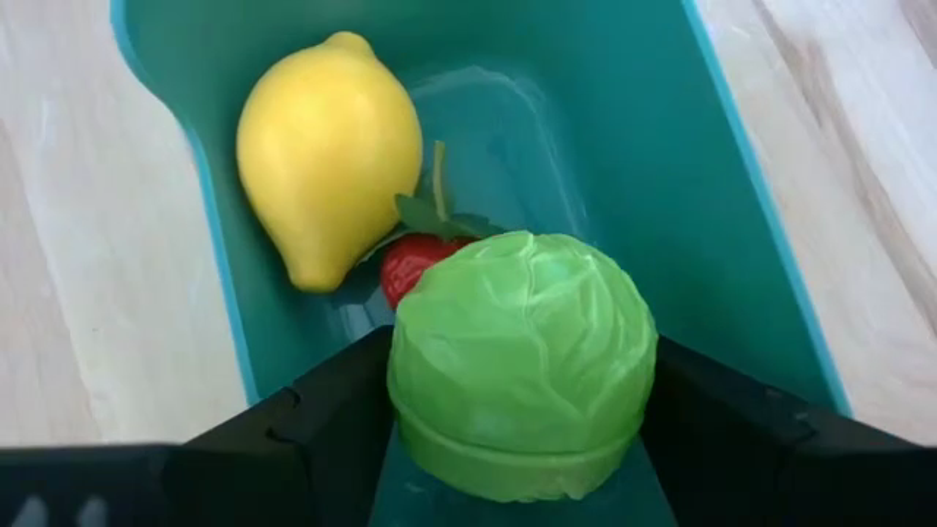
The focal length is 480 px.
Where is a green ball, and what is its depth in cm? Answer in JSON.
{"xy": [521, 368], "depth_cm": 7.1}
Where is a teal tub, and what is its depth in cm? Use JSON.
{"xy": [571, 94], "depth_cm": 13.0}
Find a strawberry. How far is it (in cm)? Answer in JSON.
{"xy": [415, 253], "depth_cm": 10.9}
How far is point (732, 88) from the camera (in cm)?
15.0
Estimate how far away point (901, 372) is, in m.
0.136
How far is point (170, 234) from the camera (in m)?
0.135
